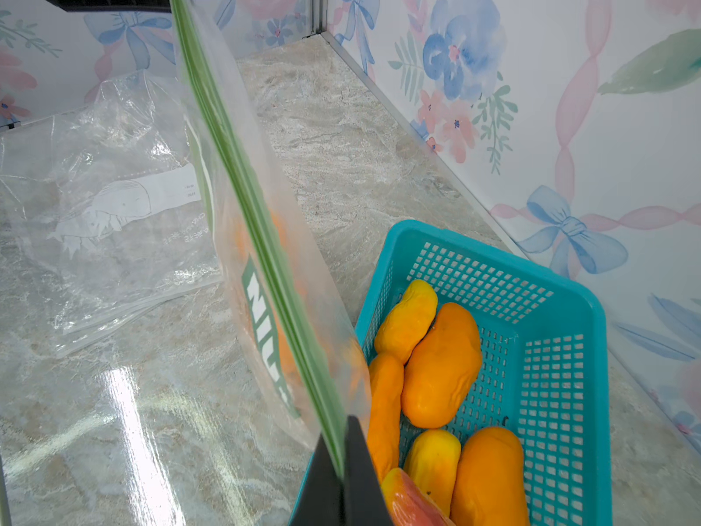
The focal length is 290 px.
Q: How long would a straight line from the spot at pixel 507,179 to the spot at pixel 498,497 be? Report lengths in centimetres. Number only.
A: 41.3
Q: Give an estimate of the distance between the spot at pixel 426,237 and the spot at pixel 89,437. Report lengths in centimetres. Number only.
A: 45.1
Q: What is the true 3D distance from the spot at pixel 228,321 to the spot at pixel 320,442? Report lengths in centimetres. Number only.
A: 36.0
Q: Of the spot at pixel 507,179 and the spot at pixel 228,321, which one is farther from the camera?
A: spot at pixel 507,179
